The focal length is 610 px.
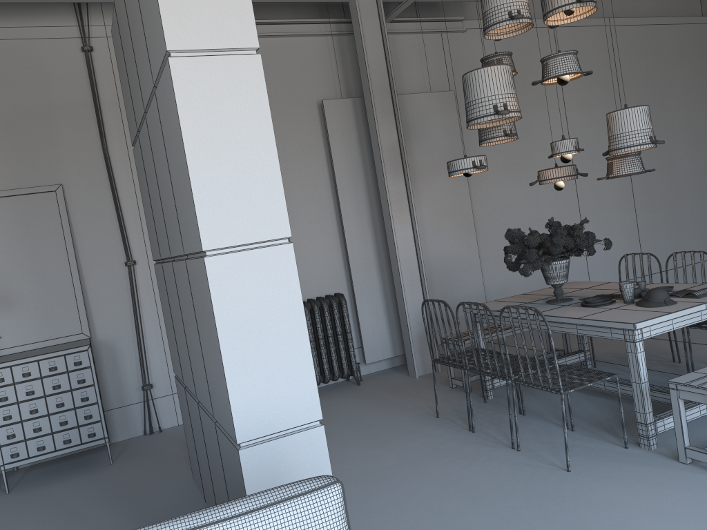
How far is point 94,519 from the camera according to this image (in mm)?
4038

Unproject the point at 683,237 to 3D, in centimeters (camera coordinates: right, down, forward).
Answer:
(474, -39, 881)

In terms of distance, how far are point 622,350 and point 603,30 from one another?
4.62 m

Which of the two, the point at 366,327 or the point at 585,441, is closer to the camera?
the point at 585,441

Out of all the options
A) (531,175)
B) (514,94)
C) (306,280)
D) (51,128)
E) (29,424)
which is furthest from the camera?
(531,175)

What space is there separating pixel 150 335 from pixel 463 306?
10.3 feet

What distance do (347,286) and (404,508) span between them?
11.3 ft

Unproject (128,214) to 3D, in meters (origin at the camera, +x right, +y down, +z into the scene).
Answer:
(-2.14, -0.48, 5.81)

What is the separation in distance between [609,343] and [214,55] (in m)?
5.32

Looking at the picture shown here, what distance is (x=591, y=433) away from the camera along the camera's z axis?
13.5 feet

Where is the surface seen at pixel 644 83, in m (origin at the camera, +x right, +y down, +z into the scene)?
(4.06, -2.54, 8.54)

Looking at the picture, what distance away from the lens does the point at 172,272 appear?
3519 millimetres

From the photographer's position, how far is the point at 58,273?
18.0 ft

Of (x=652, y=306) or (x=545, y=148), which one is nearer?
(x=652, y=306)

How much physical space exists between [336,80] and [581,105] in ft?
11.4

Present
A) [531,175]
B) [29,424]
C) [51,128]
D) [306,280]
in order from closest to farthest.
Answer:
[29,424] < [51,128] < [306,280] < [531,175]

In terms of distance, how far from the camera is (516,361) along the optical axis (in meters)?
4.46

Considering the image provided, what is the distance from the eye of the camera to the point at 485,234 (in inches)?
293

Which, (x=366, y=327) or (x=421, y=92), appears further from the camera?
(x=421, y=92)

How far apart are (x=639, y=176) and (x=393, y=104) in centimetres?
422

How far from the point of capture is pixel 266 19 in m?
6.30

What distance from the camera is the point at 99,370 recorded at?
5694mm

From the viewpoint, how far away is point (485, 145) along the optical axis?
5199 mm
